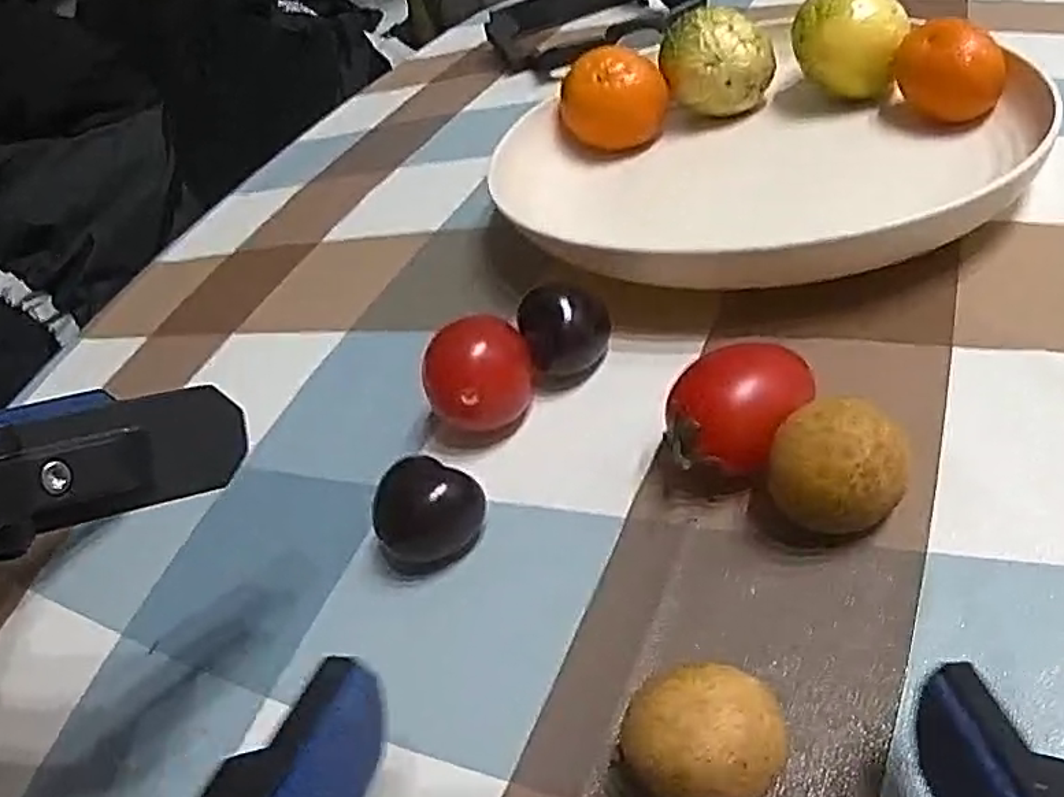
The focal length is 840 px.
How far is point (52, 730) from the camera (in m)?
0.179
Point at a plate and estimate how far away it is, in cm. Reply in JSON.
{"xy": [815, 185], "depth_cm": 26.6}
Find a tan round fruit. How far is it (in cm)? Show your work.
Position in the image: (701, 729)
Opposite edges: (631, 701), (778, 775)
Size in the image = sqrt((778 - 631)**2 + (775 - 701)**2) = 165 px
Real size ~ 2.6 cm
Distance from the camera = focal length * real size / size in the image = 840 * 2.6 / 165 = 13.2 cm
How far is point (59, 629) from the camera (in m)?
0.207
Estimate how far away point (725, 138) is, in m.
0.305
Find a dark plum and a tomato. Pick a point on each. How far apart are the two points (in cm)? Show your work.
Dark plum: at (427, 507), depth ~ 17.6 cm
Tomato: at (731, 396), depth ~ 17.1 cm
Difference across the image ~ 6.8 cm
Depth difference = 17.6 - 17.1 = 0.5 cm
Straight-line distance = sqrt(difference across the image**2 + depth difference**2) = sqrt(6.8**2 + 0.5**2) = 6.8 cm
